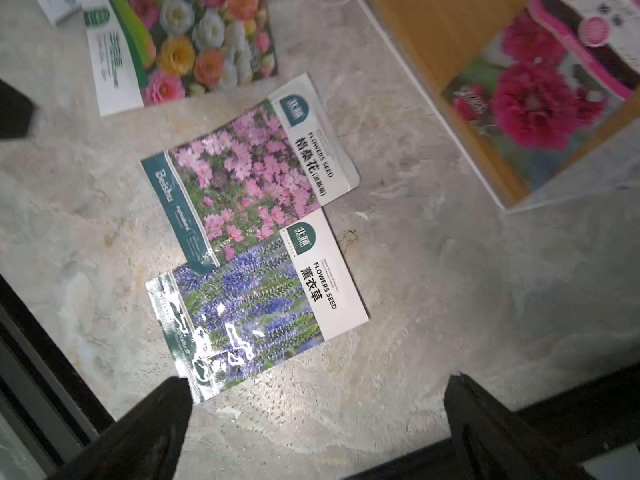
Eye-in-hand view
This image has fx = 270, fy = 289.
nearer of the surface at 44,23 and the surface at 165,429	surface at 165,429
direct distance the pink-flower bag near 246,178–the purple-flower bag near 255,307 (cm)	10.9
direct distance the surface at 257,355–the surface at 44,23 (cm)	34.9
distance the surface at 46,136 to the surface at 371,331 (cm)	34.5
